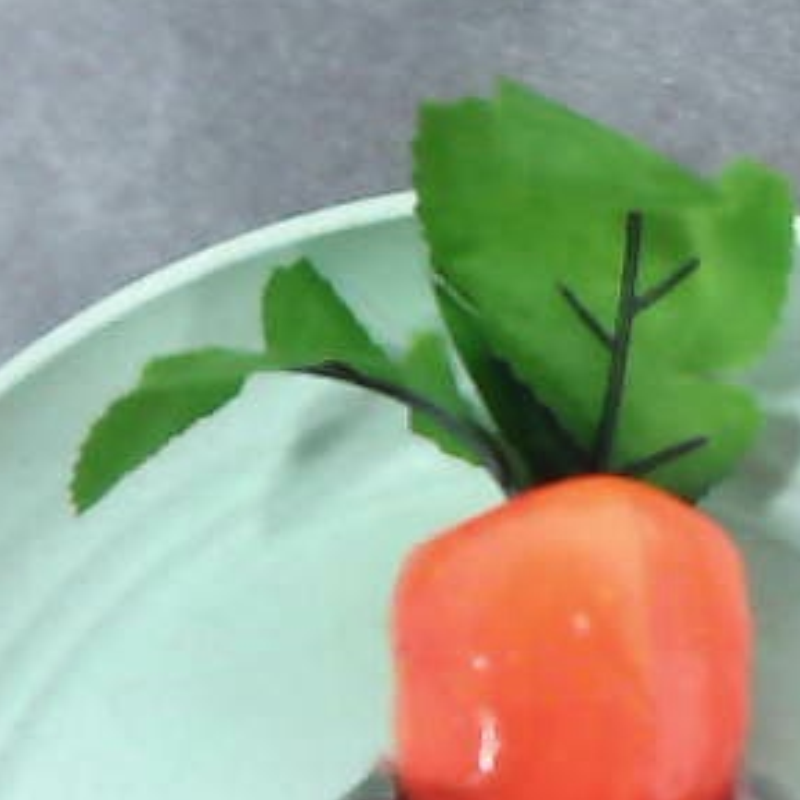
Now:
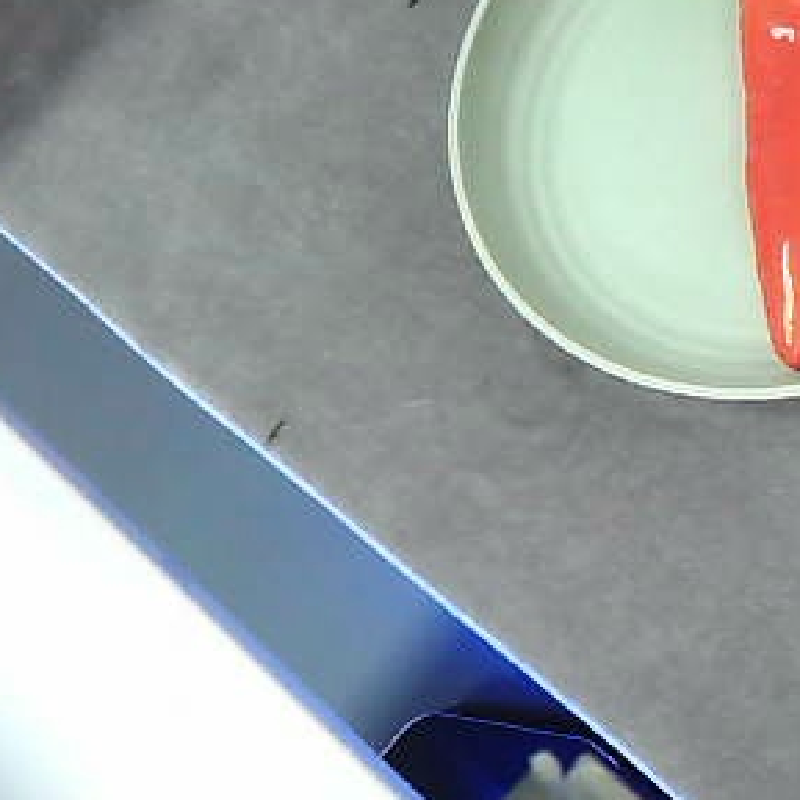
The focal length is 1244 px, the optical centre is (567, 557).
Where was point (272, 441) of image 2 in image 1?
out of view
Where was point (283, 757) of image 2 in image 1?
out of view
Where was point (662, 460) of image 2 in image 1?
out of view
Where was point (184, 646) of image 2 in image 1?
out of view
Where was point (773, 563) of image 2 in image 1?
out of view
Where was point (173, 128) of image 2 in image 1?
out of view
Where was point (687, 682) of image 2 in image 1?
out of view
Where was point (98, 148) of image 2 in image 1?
out of view
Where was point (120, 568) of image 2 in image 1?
out of view
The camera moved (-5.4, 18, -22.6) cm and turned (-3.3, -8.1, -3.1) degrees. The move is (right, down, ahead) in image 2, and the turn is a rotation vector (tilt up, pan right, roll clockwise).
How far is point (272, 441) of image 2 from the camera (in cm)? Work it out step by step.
Same point in image 1: out of view, so can't triangulate
Depth ≈ 40.4 cm
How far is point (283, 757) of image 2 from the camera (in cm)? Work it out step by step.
Same point in image 1: out of view, so can't triangulate
Depth ≈ 37.3 cm
